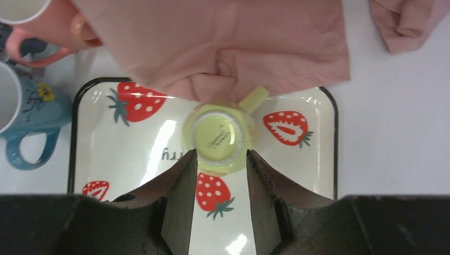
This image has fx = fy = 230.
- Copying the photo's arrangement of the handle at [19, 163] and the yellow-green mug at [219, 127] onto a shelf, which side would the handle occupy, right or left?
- Left
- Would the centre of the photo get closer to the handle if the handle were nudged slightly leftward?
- No
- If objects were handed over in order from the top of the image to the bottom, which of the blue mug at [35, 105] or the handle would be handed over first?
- The blue mug
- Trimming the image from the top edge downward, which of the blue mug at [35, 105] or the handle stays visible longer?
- The handle
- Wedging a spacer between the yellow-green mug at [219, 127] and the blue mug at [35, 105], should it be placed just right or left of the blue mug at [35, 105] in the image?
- Right
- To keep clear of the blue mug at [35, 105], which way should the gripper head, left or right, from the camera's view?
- Right
